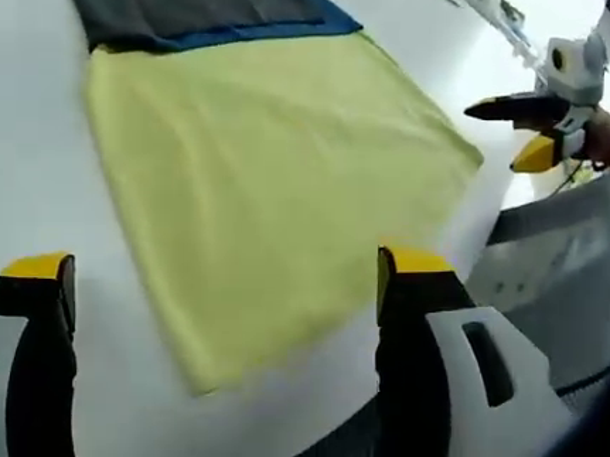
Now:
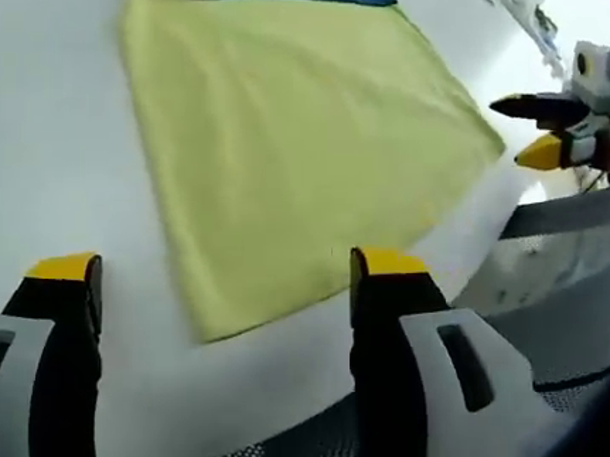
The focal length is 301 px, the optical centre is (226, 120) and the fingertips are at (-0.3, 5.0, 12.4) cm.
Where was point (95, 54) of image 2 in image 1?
[61, 121]
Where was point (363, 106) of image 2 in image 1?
[334, 146]
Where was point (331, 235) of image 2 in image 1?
[315, 280]
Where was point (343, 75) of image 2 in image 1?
[313, 116]
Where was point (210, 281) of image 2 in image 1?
[195, 336]
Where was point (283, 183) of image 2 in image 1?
[261, 238]
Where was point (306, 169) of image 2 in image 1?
[283, 220]
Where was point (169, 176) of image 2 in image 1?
[147, 246]
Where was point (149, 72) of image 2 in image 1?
[118, 144]
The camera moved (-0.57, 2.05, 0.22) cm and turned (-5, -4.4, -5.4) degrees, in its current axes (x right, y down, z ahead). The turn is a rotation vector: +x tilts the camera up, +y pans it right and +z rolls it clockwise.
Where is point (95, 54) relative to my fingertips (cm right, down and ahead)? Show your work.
Same point in image 1: (61, 121)
Lens distortion: too large to triangulate
Depth ≈ 18.7 cm
Right of the camera ≈ -8.8 cm
Down from the camera ≈ -4.5 cm
From the fingertips = (right, down, depth) - fingertips = (-8.8, -4.5, 18.7) - (-0.3, 5.0, 12.4) = (-8.5, -9.5, 6.3) cm
Is that point where the fingertips would close? no
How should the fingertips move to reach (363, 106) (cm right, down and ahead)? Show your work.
Same point in image 1: (334, 146)
Lens distortion: too large to triangulate
Depth ≈ 21.5 cm
Right of the camera ≈ 10.6 cm
Down from the camera ≈ -1.0 cm
From the fingertips = (right, down, depth) - fingertips = (10.6, -1.0, 21.5) - (-0.3, 5.0, 12.4) = (10.9, -6.0, 9.1) cm
Is that point where the fingertips would close? no
